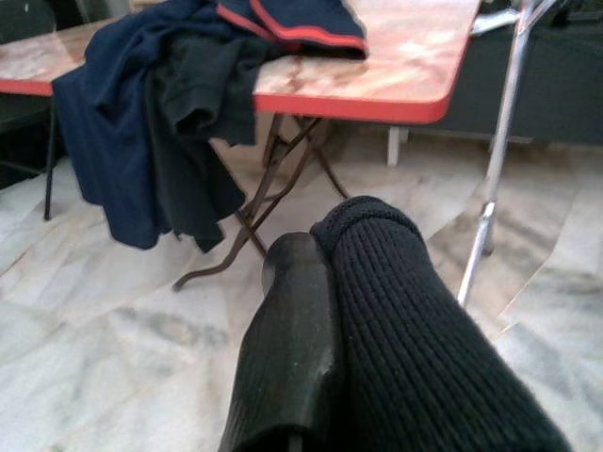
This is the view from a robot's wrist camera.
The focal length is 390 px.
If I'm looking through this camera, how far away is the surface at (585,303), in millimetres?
Roughly 1002 mm.
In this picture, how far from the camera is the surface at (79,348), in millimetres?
I'd estimate 993 mm.
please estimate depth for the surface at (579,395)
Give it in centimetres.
About 81.1 cm from the camera.
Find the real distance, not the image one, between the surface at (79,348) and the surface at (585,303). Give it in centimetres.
Roughly 133.4 cm.
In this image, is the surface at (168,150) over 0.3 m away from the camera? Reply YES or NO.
YES
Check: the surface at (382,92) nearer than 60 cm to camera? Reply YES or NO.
YES
